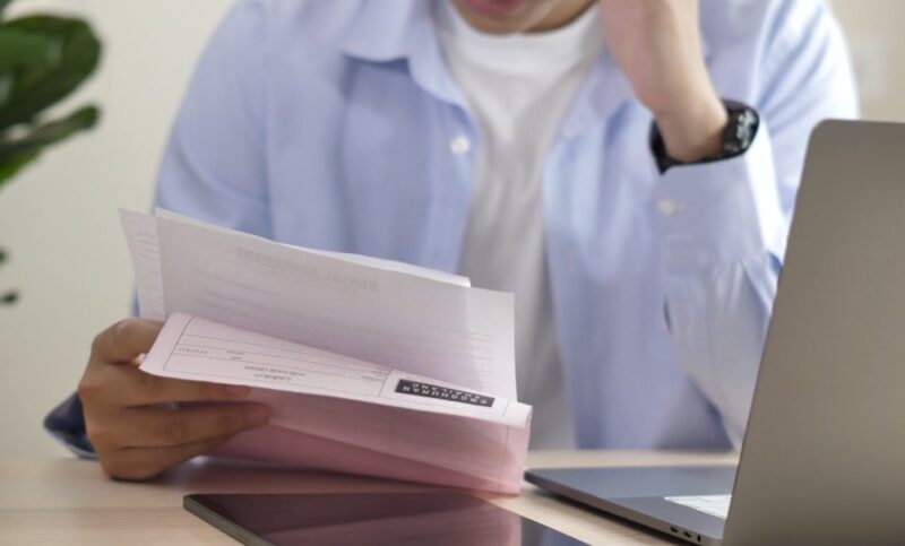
(1) How long is the black wristwatch, in m? Tell me briefly.
Solution: I make the black wristwatch about 0.068 m.
(2) Work out how far the black wristwatch is from the camera's viewpoint. [m] Tell me briefly.
Solution: Roughly 1.127 m.
